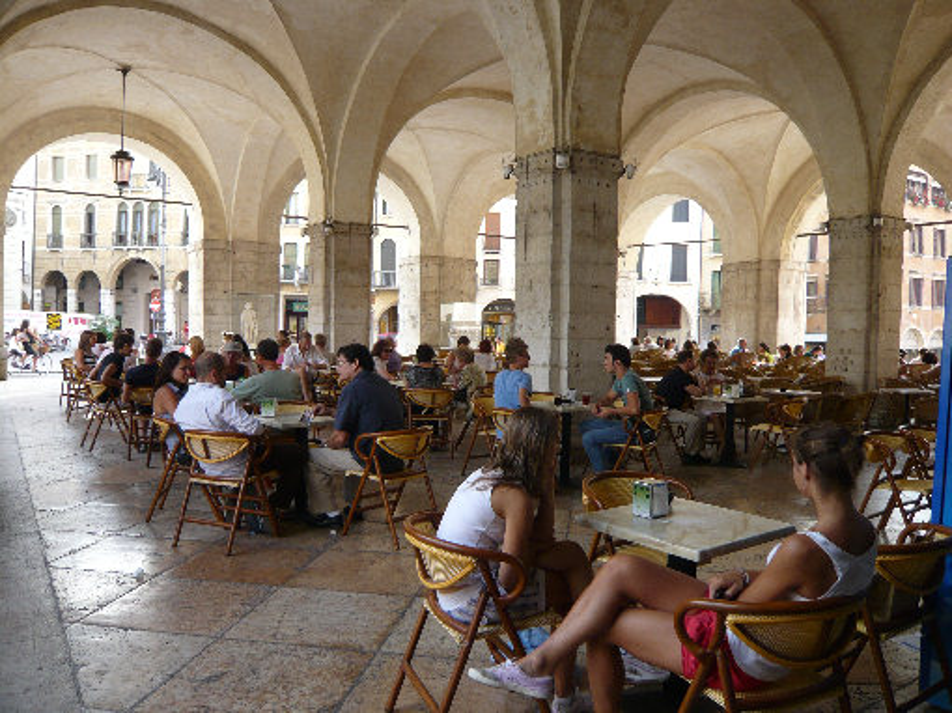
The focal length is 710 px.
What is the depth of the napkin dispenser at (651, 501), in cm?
270.0
